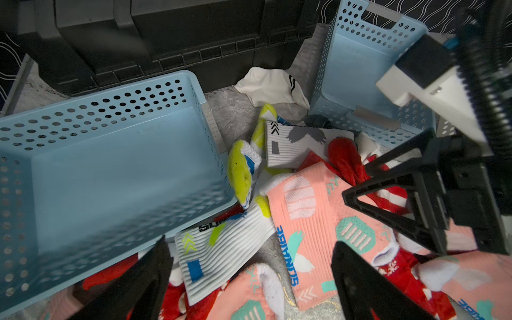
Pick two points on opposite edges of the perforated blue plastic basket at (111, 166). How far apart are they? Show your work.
True span ~ 21.0 cm
Edge pixels: (69, 99), (118, 260)
Span in pixels = sqrt((118 - 69)**2 + (260 - 99)**2) = 168 px
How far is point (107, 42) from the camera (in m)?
0.205
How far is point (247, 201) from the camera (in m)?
0.235
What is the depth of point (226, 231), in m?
0.245
